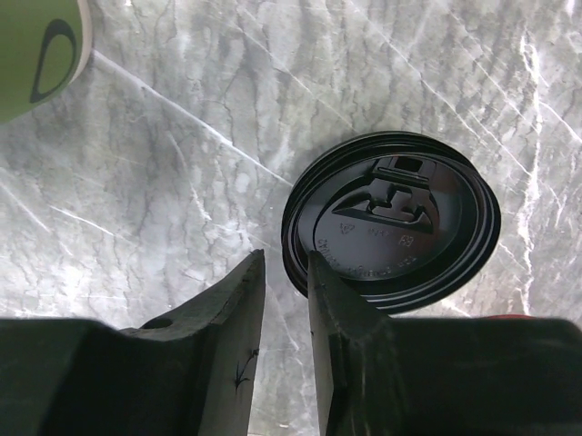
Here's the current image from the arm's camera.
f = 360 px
The green cup at (x=45, y=34), the black lid at (x=398, y=213): which is nearer to the fingertips?
a. the black lid b. the green cup
a. the black lid
